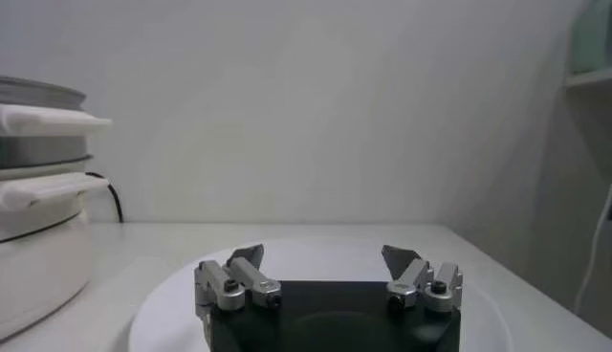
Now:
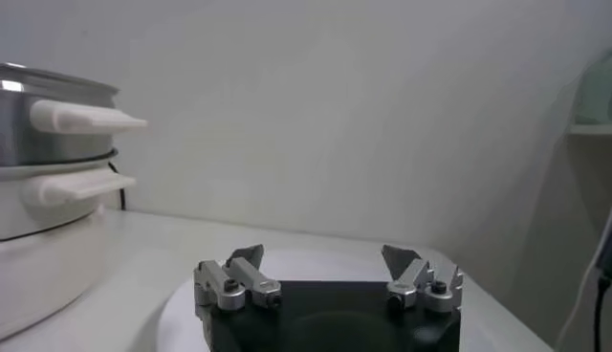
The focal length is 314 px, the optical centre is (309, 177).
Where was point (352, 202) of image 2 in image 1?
[347, 186]
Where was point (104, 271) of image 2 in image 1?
[96, 278]
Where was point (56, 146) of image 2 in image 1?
[18, 151]
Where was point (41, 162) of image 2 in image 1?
[0, 167]
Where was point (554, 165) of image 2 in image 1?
[554, 122]
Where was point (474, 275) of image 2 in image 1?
[485, 246]
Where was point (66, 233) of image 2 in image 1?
[42, 239]
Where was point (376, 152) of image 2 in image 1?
[365, 132]
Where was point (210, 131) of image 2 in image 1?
[196, 132]
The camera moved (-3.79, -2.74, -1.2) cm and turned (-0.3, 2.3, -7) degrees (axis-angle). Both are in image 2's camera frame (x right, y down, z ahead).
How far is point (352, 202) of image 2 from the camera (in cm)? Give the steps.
Same point in image 1: (347, 186)
Lens distortion: small
Corrected for the turn = (347, 186) rotated by (0.3, -2.3, 7) degrees = (333, 188)
Shift in x = 333 - 352 = -19 px
Pixels from centre = 333 - 309 = 24 px
Depth = (focal length * move right - pixels from centre * move ahead) / shift = (314 * (-3.79) - 24 * (-1.2)) / (-19) = (-1190.06 - (-28.8)) / (-19) = -1161.26 / (-19) = 61.1 cm
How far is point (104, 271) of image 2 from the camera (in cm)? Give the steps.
Same point in image 1: (96, 278)
Lens distortion: small
Corrected for the turn = (96, 278) rotated by (0.3, -2.3, 7) degrees = (66, 251)
Shift in x = 66 - 104 = -38 px
Pixels from centre = 66 - 309 = -243 px
Depth = (focal length * move right - pixels from centre * move ahead) / shift = (314 * (-3.79) - (-243) * (-1.2)) / (-38) = (-1190.06 - 291.6) / (-38) = -1481.66 / (-38) = 39.0 cm
